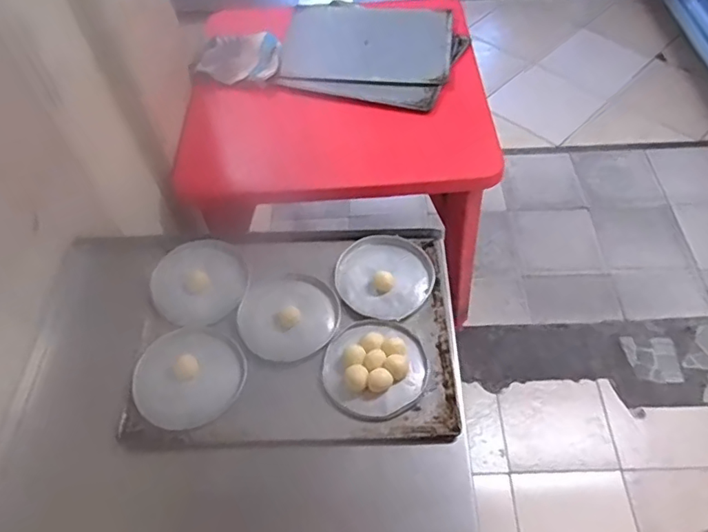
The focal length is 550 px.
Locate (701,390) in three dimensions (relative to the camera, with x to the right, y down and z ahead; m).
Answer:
(1.005, 0.359, 1.596)

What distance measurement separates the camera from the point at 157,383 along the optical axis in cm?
75.1

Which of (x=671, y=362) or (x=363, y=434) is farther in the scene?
(x=671, y=362)

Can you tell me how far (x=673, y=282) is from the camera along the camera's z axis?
187.1 centimetres

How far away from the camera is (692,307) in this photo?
1.835 metres

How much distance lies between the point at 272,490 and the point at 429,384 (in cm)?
24.7

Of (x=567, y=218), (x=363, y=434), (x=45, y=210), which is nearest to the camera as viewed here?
(x=363, y=434)

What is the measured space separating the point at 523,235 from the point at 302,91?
1034mm

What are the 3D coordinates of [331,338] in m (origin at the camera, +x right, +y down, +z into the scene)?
(-0.033, 0.105, 0.802)

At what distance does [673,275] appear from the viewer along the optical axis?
1878 mm

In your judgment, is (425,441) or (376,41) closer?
(425,441)

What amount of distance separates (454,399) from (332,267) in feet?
0.897

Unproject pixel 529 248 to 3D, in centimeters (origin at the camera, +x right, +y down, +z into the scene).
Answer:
(64.6, -6.5, 202.7)

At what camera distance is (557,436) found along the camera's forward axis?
1525 mm

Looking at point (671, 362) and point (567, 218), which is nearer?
point (671, 362)

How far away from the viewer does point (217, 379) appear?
0.762 metres

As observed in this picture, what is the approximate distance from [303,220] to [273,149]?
740 mm

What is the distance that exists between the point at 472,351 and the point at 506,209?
65.1 cm

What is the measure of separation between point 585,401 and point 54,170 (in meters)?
1.435

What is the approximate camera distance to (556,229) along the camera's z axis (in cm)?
201.9

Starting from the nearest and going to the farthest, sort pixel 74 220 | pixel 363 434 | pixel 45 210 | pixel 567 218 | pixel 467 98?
pixel 363 434 → pixel 45 210 → pixel 74 220 → pixel 467 98 → pixel 567 218

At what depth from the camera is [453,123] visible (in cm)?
134.9

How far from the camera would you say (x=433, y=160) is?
1.292m
